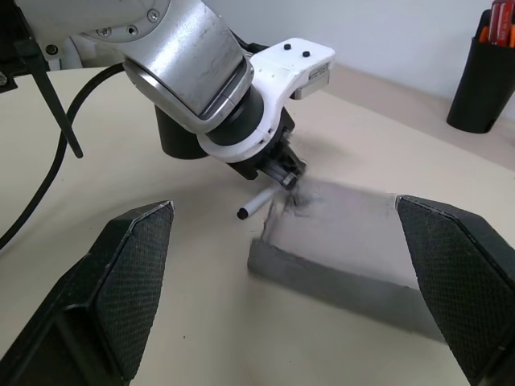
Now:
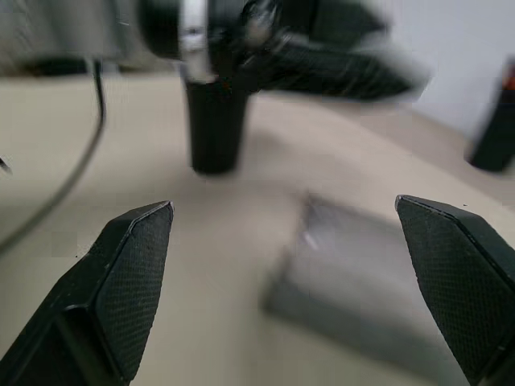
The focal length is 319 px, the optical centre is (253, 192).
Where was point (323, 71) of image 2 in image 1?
moved
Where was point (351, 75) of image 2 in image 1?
moved
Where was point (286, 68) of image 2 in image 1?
moved
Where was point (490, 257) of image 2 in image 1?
on the gripper
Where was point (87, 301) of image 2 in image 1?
on the gripper
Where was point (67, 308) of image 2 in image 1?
on the gripper
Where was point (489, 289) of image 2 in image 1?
on the gripper
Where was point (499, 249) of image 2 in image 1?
on the gripper
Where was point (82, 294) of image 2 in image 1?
on the gripper
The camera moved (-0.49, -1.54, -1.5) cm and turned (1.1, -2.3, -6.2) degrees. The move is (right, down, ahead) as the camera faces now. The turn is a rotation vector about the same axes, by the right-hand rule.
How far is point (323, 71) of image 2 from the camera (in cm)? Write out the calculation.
Same point in image 1: it moved, so can't triangulate
Depth ≈ 12.5 cm
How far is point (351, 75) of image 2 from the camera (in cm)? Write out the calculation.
Same point in image 1: it moved, so can't triangulate
Depth ≈ 12.2 cm
